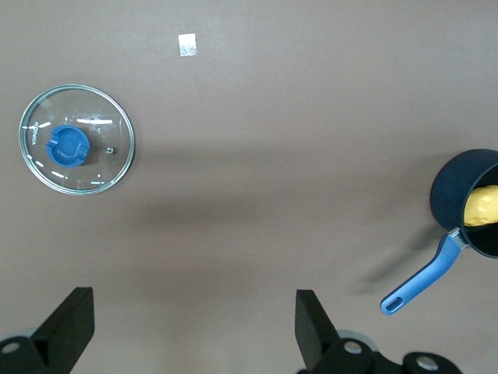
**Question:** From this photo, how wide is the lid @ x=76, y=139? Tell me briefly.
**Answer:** About 17.5 cm.

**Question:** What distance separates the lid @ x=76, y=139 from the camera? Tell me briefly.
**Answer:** Close to 50.6 cm.

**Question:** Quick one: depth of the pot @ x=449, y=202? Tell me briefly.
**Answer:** I'd estimate 54.3 cm.

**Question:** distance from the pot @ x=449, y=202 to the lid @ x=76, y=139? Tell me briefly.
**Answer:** Estimated: 59.1 cm.

